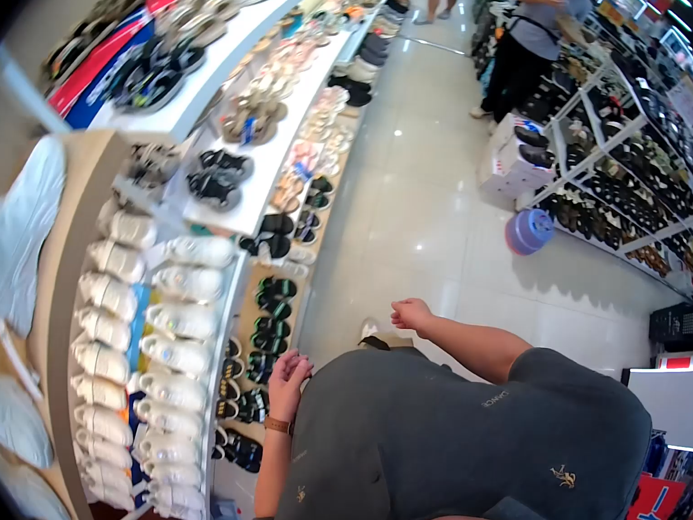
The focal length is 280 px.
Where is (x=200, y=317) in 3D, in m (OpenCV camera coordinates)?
(-0.358, 0.137, 0.602)

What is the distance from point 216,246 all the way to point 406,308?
0.488 m

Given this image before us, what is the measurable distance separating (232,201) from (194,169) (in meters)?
0.168

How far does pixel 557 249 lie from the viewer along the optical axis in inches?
60.14

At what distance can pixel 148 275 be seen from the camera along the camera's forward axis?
54.3cm

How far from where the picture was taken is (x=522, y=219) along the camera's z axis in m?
1.481

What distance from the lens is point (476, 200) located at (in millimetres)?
1706

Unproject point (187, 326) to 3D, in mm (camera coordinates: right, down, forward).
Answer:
(-378, 153, 567)

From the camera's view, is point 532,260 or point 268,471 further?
point 532,260

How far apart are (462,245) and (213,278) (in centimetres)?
151.8

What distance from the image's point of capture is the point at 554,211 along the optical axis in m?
1.563

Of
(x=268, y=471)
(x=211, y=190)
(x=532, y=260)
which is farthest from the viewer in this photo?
(x=532, y=260)

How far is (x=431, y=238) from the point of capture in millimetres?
1742

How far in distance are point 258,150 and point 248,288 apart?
2.154ft

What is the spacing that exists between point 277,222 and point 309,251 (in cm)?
37.1

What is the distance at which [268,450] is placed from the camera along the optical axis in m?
0.398

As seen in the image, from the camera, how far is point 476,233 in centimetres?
168.0

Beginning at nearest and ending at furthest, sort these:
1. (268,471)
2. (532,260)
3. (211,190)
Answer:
1. (268,471)
2. (211,190)
3. (532,260)

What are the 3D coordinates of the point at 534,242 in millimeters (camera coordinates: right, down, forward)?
(1172, -112, 1455)

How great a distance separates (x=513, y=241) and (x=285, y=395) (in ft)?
5.414

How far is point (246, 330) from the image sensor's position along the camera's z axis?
114.6 centimetres

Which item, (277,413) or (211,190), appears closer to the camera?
(277,413)
